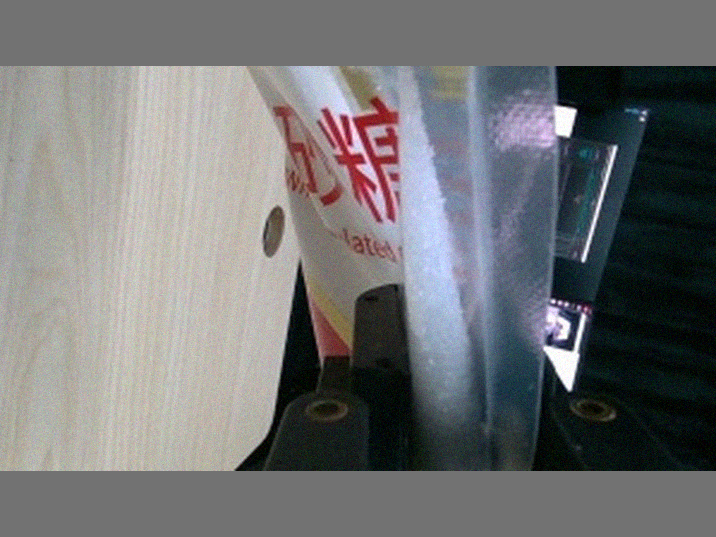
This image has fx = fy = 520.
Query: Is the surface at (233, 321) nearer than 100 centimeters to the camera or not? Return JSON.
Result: {"result": true}
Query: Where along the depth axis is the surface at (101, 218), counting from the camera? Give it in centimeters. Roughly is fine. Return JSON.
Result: {"result_cm": 28}
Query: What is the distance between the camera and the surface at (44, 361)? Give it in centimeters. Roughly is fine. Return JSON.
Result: {"result_cm": 26}
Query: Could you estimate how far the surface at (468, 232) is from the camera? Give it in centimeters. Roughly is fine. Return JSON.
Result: {"result_cm": 7}
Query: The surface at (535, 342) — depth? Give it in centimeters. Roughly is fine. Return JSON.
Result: {"result_cm": 7}
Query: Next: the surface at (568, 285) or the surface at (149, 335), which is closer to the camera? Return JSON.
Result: {"result": "surface at (149, 335)"}
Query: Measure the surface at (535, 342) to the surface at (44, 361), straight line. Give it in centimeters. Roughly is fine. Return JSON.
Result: {"result_cm": 26}
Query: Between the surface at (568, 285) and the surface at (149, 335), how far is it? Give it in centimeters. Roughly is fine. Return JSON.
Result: {"result_cm": 158}
